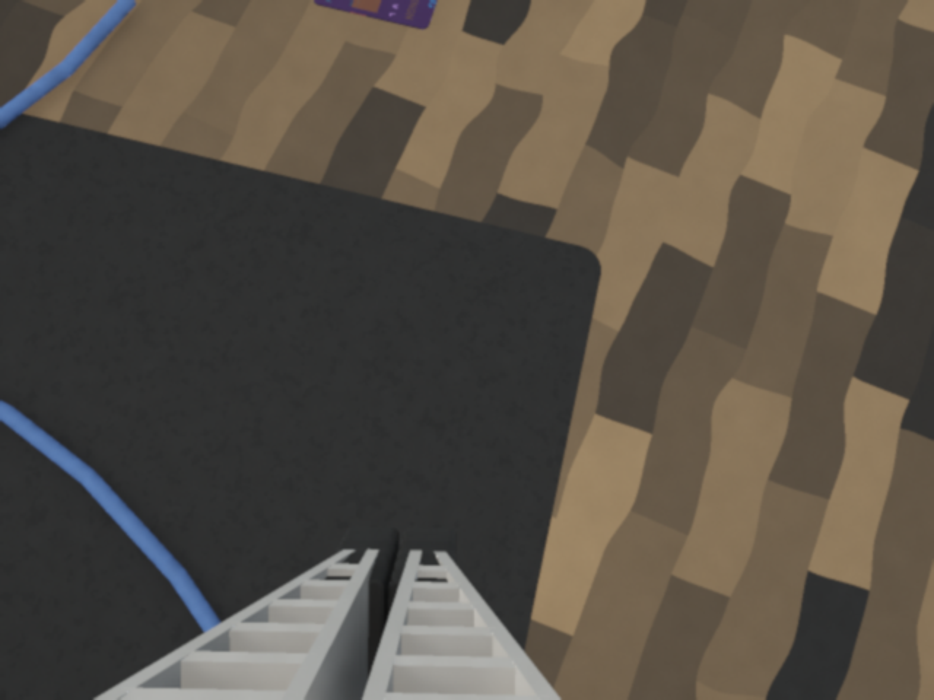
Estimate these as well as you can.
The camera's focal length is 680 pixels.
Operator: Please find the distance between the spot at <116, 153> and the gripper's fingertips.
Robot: Around 234 millimetres.
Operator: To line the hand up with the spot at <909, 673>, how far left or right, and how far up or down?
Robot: Right 167 millimetres and down 76 millimetres.
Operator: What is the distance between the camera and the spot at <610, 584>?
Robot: Around 242 millimetres.
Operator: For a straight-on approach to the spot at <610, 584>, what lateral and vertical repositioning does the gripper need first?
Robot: Right 64 millimetres and down 47 millimetres.
